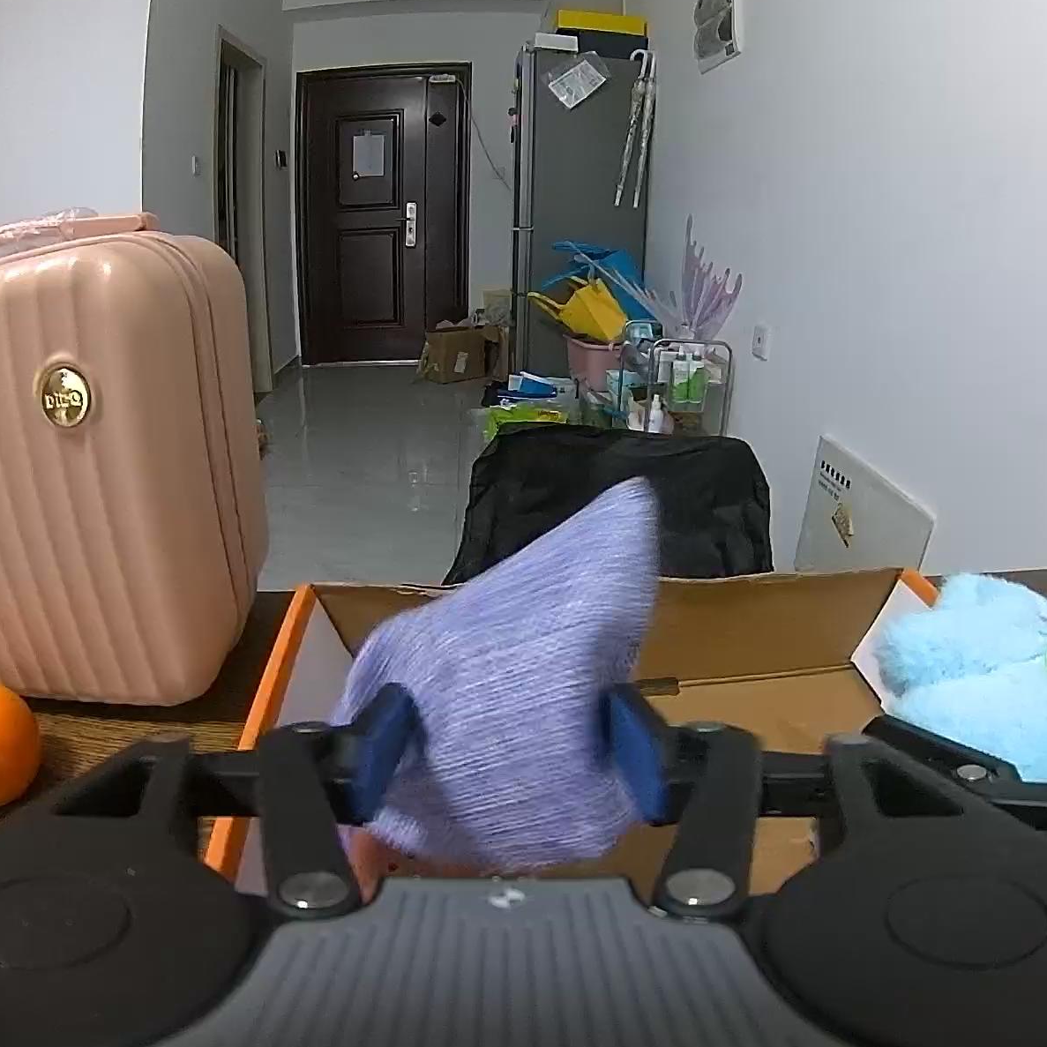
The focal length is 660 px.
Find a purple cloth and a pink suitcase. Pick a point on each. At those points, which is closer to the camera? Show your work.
Purple cloth: pixel (505, 663), depth: about 14.0 cm
Pink suitcase: pixel (35, 484), depth: about 23.4 cm
Comparison: 14.0 < 23.4
Answer: purple cloth
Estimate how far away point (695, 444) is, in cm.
105.9
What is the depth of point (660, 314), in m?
2.058
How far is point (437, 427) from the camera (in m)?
3.261
